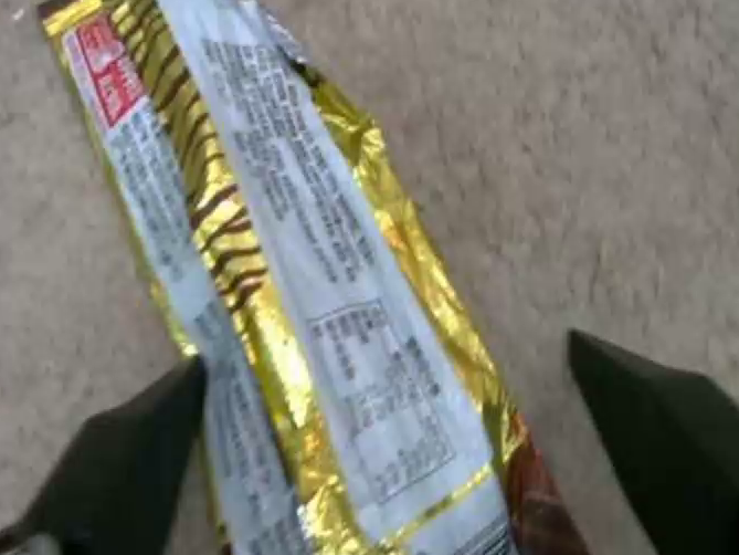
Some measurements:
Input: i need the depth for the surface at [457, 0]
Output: Roughly 15.9 centimetres
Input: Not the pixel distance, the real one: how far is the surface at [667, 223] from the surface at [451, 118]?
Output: Roughly 5.8 centimetres
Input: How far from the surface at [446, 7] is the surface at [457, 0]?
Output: Roughly 0.4 centimetres
